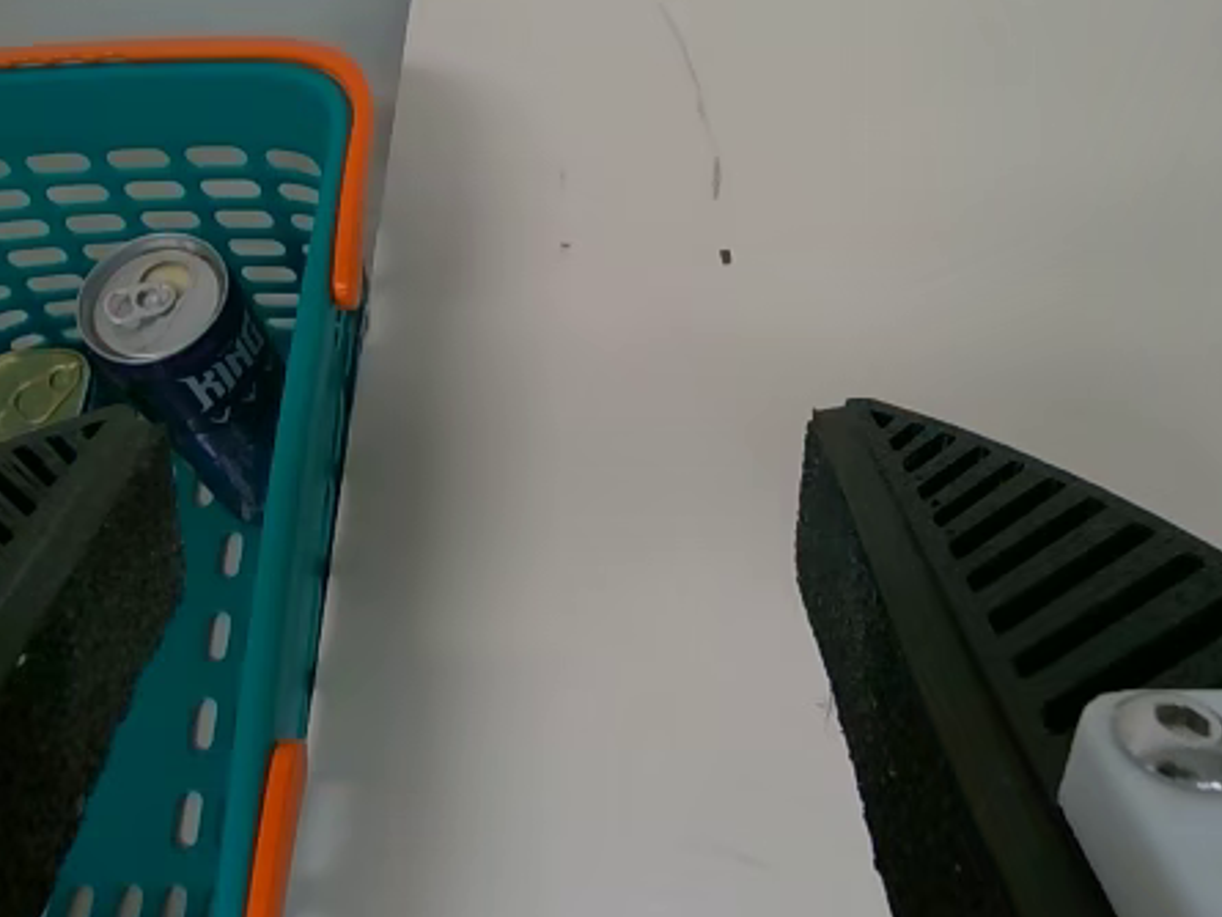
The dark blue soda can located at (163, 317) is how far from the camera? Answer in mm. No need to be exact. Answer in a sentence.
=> The distance between the lens and the dark blue soda can located at (163, 317) is 375 mm.
